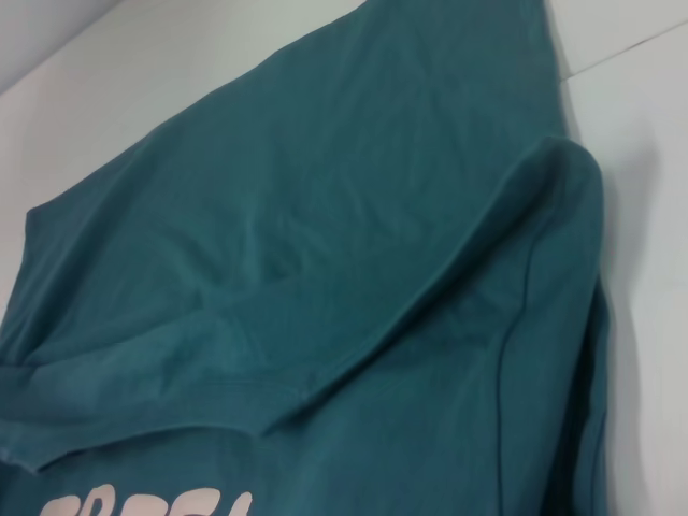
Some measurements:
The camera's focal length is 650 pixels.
shirt pixel = (321, 215)
